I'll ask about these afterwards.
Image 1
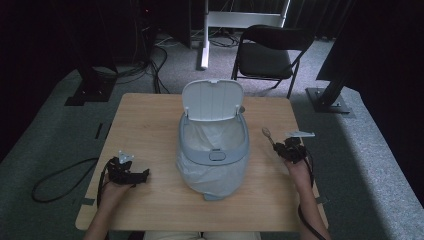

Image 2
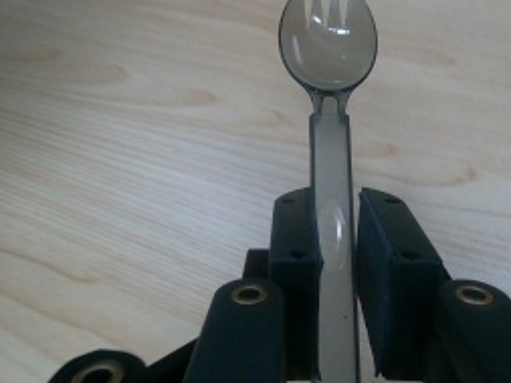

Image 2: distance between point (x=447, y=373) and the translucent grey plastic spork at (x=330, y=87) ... 72 millimeters
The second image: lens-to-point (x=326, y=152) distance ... 103 millimeters
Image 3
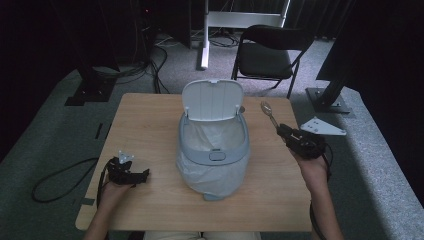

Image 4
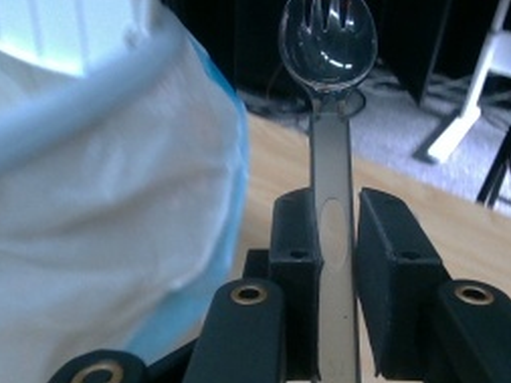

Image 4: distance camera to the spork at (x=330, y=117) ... 109 millimeters
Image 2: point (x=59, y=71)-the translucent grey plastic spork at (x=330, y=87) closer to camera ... The translucent grey plastic spork at (x=330, y=87)
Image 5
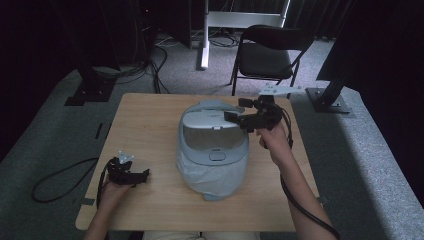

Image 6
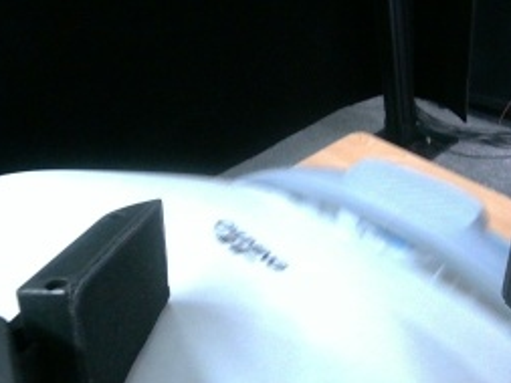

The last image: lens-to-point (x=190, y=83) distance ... 1273 millimeters
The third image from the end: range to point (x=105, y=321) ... 189 millimeters
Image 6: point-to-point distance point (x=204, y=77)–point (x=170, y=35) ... 153 millimeters
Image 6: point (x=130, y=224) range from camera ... 85 millimeters
